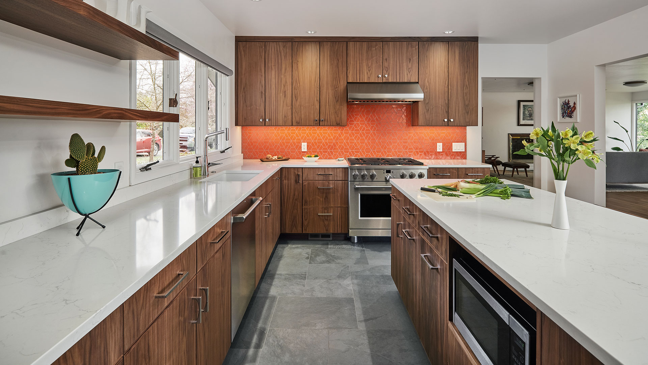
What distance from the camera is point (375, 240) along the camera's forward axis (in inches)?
170

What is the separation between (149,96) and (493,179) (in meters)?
2.39

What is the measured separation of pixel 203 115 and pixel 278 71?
1378 mm

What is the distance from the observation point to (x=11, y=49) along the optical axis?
1272 millimetres

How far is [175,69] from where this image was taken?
9.10ft

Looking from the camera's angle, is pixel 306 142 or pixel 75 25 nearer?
pixel 75 25

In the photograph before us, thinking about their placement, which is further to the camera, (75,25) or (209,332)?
(209,332)

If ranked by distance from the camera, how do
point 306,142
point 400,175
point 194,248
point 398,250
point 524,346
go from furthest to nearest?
point 306,142 → point 400,175 → point 398,250 → point 194,248 → point 524,346

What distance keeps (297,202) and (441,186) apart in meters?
2.20

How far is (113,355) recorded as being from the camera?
83 cm

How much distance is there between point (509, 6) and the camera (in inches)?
134

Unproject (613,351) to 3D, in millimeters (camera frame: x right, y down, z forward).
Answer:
(493, 287, 604)

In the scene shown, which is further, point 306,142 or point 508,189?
point 306,142

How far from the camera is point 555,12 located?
3.64 m

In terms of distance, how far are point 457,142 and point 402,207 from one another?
280cm

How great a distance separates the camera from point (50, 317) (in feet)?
2.34

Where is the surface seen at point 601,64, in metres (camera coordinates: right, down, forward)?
(3.29, -1.39, 4.20)

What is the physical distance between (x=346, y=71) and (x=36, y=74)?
137 inches

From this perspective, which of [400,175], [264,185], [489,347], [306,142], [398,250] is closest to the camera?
[489,347]

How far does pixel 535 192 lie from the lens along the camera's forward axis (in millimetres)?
2223

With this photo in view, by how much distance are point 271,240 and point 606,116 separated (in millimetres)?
11941

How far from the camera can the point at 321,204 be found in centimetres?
422

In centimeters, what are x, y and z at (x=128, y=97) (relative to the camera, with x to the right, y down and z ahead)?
(-114, -50, 207)
